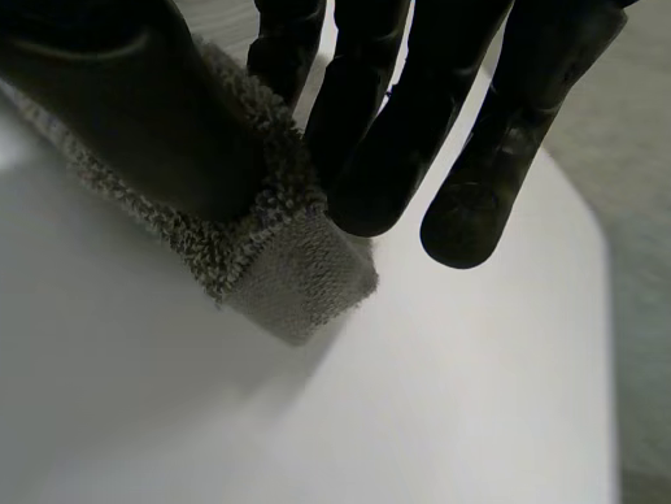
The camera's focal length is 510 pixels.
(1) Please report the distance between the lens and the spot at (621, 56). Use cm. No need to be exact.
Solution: Around 53 cm.
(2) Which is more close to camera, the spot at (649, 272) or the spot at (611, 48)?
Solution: The spot at (611, 48).
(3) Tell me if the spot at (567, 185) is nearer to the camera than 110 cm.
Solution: Yep.
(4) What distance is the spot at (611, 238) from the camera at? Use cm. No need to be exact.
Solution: Around 61 cm.
